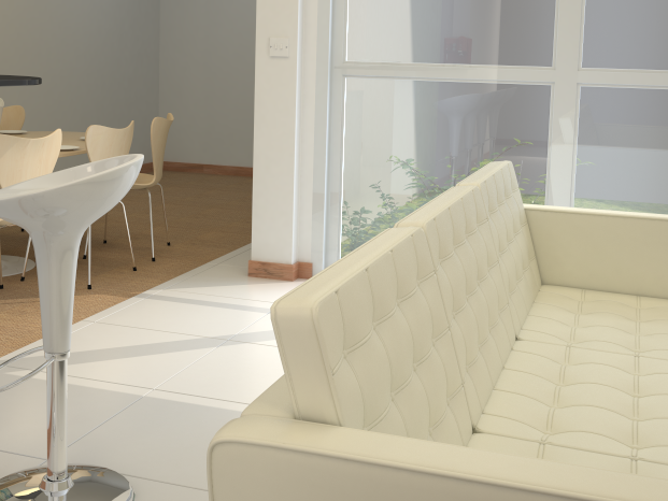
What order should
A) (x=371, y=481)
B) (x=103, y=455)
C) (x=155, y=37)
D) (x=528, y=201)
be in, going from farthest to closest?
(x=155, y=37) → (x=528, y=201) → (x=103, y=455) → (x=371, y=481)

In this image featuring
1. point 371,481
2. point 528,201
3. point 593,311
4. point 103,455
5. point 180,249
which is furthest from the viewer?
point 180,249

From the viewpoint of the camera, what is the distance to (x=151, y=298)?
507cm

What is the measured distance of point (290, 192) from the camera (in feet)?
17.9

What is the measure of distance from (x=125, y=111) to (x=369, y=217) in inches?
192

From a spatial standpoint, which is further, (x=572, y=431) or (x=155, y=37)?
(x=155, y=37)

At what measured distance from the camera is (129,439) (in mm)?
3278

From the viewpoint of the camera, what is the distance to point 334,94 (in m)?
5.42

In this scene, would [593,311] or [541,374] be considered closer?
[541,374]

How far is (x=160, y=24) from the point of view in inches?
397

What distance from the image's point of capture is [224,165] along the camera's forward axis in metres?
10.1

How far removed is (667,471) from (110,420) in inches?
78.8

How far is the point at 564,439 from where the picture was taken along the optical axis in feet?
7.42

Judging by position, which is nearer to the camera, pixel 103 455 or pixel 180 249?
pixel 103 455

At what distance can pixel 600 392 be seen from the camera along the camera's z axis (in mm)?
2570

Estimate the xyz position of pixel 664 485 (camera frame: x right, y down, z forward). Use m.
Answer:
(0.44, 0.31, 1.33)

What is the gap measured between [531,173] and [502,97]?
1.45 ft

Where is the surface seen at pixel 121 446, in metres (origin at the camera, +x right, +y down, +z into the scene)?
(-0.71, 0.65, 3.22)

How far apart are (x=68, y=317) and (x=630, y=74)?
337 centimetres

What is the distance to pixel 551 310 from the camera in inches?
132

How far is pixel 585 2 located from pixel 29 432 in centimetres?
344

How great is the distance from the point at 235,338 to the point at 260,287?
96 cm

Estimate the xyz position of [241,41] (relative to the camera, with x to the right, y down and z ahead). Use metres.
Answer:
(-0.97, -2.19, 9.83)
